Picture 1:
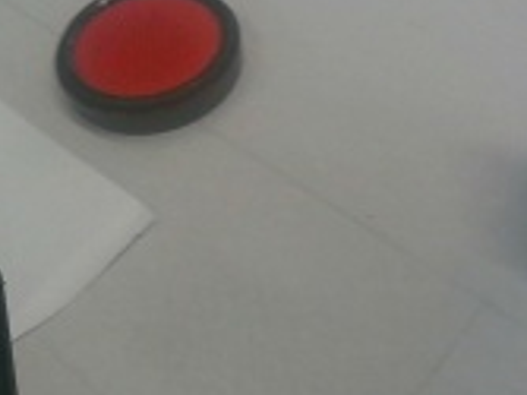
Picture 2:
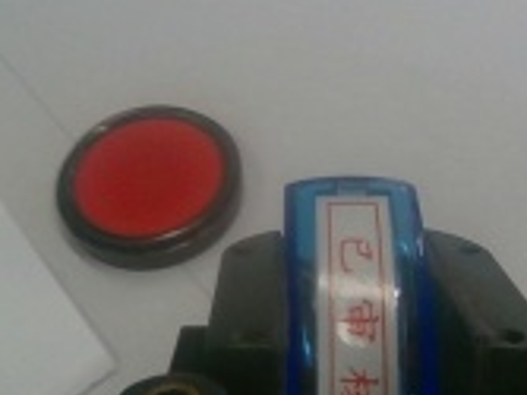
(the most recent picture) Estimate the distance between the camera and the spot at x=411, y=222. approximately 9.9cm
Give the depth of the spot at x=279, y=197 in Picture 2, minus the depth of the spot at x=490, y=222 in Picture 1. 4.7cm
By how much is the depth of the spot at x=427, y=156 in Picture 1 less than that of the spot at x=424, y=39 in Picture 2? 7.5cm
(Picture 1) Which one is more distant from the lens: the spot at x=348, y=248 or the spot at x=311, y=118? the spot at x=311, y=118
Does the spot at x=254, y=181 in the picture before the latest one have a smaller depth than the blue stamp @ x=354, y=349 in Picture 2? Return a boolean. false
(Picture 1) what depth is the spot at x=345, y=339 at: approximately 19.6cm
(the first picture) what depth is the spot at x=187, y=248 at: approximately 22.1cm
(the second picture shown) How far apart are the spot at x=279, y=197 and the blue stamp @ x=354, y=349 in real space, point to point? approximately 17.3cm
